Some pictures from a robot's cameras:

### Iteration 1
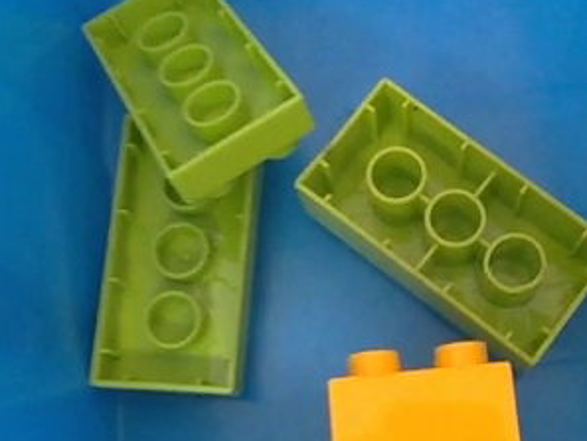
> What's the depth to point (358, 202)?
17.4 cm.
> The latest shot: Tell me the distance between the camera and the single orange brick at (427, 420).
12.7 cm.

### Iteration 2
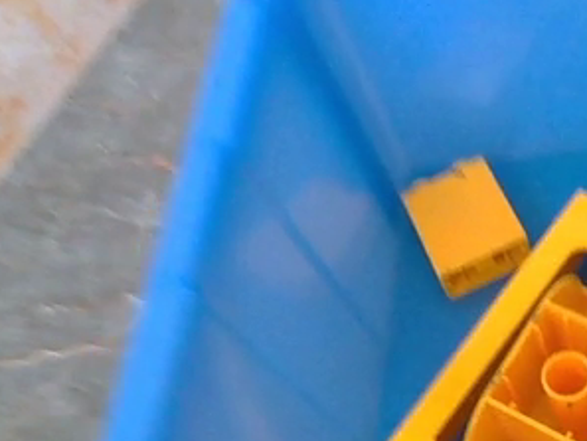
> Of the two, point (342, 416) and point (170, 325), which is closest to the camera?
Point (170, 325).
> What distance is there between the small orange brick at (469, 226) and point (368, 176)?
3.7 cm.
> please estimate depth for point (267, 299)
19.1 cm.

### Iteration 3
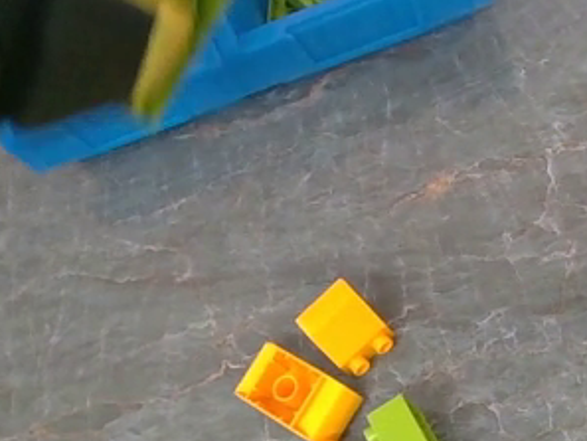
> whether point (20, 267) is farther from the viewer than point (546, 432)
Yes.
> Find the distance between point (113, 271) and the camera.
49.4 cm.
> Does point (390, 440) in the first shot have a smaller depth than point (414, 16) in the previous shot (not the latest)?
Yes.

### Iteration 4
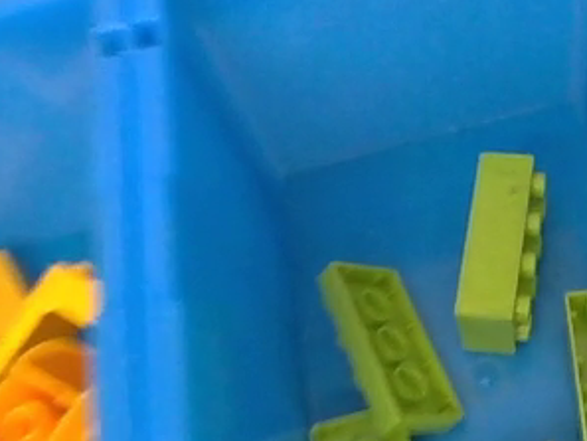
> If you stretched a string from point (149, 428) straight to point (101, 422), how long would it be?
1.2 cm.
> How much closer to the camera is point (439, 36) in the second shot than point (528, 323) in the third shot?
12.1 cm.
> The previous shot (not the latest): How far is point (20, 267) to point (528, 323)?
33.5 cm.
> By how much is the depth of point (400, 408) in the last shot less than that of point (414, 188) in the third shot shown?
18.4 cm.
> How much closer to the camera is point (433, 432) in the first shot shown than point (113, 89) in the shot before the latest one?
13.2 cm.
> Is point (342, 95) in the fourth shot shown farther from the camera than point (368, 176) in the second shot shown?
Yes.
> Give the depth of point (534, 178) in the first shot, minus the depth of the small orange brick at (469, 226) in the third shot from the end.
-6.5 cm.
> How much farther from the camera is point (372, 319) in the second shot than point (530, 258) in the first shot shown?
9.0 cm.
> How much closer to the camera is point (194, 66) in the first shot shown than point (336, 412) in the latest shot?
8.7 cm.
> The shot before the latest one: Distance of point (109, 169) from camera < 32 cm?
No.
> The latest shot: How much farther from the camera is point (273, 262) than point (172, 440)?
11.6 cm.
